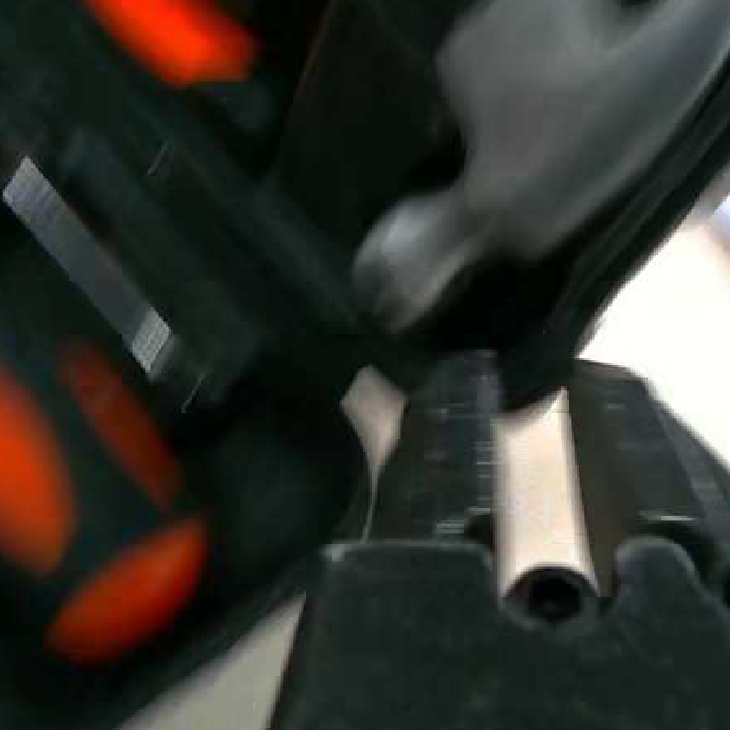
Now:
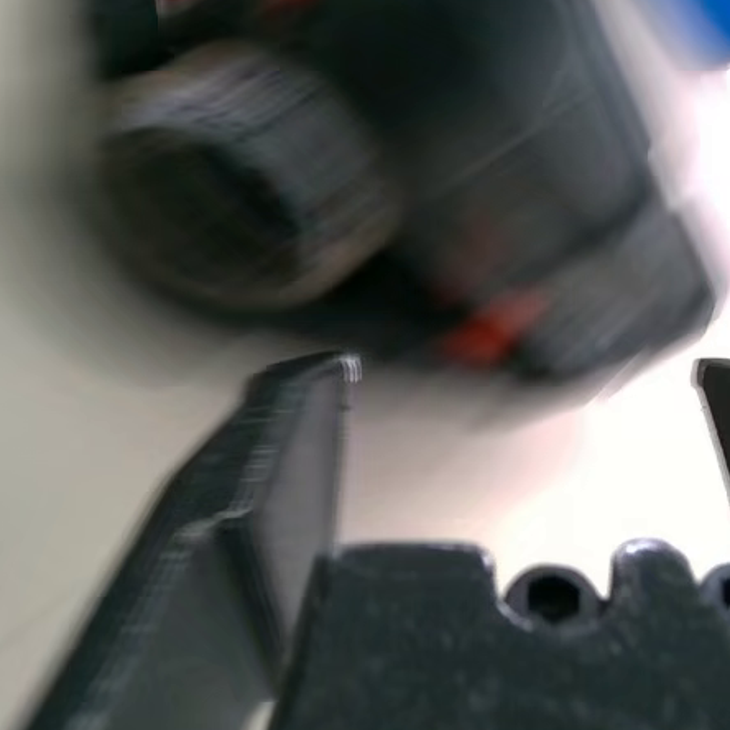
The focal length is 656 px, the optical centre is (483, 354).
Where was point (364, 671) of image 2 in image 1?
on the gripper
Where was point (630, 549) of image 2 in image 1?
on the gripper
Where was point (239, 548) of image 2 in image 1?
on the gripper
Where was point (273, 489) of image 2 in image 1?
on the gripper
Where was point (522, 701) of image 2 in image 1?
on the gripper
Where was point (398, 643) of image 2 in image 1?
on the gripper
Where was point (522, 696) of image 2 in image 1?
on the gripper
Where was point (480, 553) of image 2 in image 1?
on the gripper
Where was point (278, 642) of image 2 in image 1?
on the gripper
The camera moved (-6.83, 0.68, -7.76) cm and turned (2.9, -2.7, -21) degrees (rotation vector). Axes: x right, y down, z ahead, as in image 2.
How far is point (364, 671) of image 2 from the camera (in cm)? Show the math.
Match in image 1: it moves with the camera, so can't triangulate
Depth ≈ 4.7 cm
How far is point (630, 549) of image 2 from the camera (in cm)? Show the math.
Match in image 1: it moves with the camera, so can't triangulate
Depth ≈ 5.9 cm
